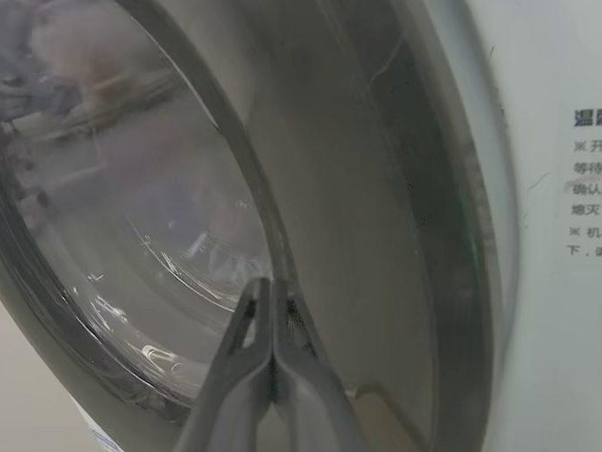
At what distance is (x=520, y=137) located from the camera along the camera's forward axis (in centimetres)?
11.6

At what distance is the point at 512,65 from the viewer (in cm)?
10.9

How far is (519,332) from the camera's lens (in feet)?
0.46

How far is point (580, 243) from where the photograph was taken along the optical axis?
0.12 metres

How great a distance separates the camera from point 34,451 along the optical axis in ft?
2.32

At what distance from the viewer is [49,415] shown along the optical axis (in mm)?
775

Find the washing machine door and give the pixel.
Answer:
(365, 168)

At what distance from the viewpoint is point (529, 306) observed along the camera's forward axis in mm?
135

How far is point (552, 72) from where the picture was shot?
0.11 m

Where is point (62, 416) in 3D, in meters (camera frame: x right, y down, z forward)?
(-0.448, 0.360, 0.770)
